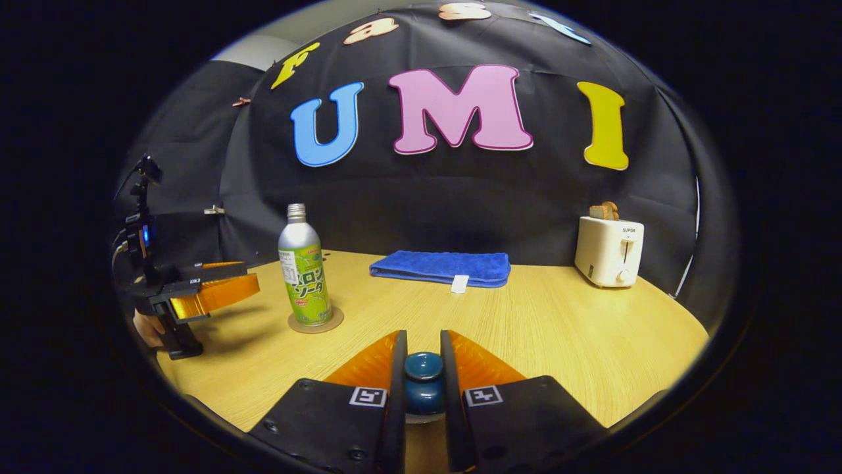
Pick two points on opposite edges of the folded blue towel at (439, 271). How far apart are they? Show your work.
True size ≈ 37.6 cm
Edge pixels: (369, 270), (509, 273)
Apparent size = √((509 - 369)² + (273 - 270)²) = 140 px
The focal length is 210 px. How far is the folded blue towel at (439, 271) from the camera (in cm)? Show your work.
Distance from the camera = focal length · true size / apparent size = 210 · 37.6 / 140 = 56.4 cm
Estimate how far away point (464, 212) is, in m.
0.612
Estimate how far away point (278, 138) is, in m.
0.657
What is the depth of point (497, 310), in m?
0.347
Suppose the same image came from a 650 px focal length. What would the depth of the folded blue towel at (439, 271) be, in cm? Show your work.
Distance from the camera = focal length · true size / apparent size = 650 · 37.6 / 140 = 174.6 cm
